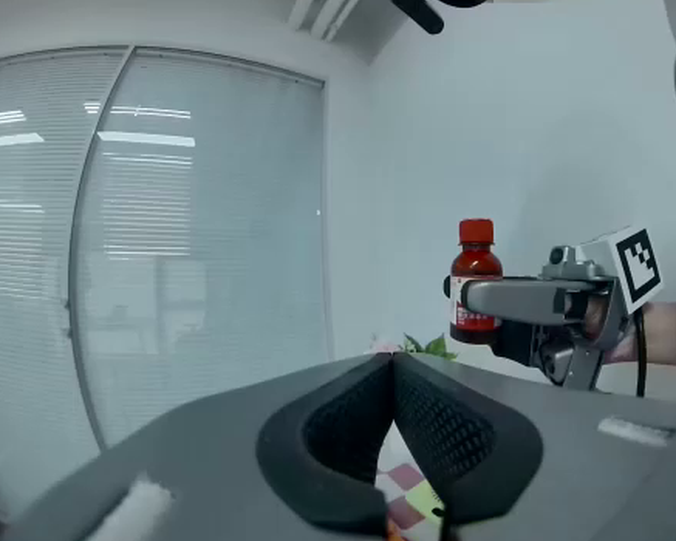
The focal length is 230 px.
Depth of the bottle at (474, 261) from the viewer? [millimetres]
161 mm
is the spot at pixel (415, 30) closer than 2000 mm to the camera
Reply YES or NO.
YES
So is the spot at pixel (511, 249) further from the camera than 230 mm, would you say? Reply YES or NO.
YES
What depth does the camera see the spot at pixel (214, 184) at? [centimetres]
95.0 cm
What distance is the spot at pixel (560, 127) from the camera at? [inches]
14.7 in
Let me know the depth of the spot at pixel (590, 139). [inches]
12.3 in
